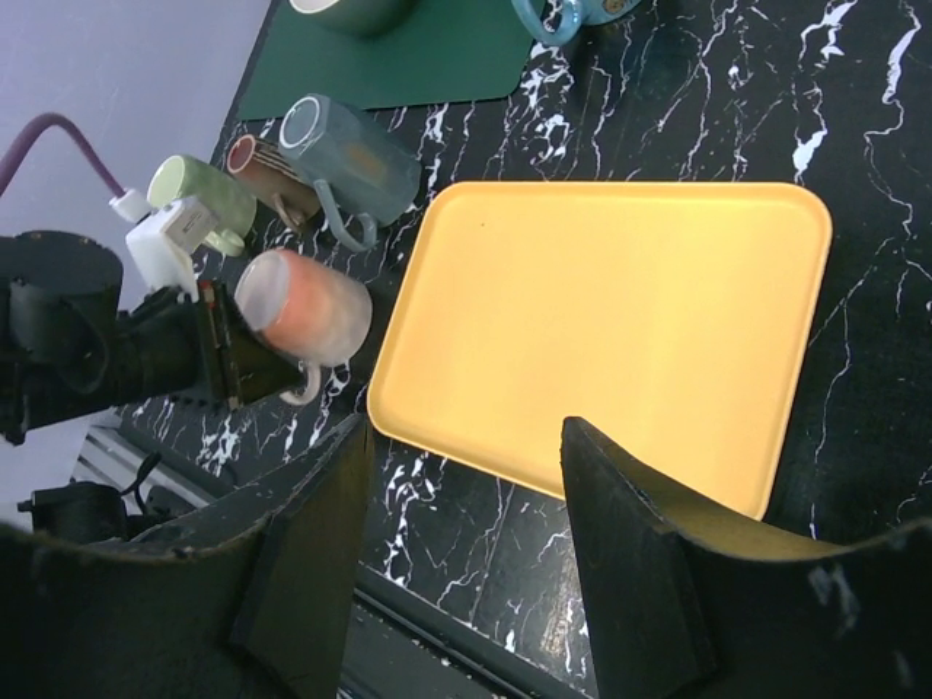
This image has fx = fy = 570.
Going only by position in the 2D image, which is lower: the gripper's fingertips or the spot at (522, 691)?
the spot at (522, 691)

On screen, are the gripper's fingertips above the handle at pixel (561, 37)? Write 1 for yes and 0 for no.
0

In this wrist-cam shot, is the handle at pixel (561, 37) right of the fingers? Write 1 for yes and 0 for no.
1

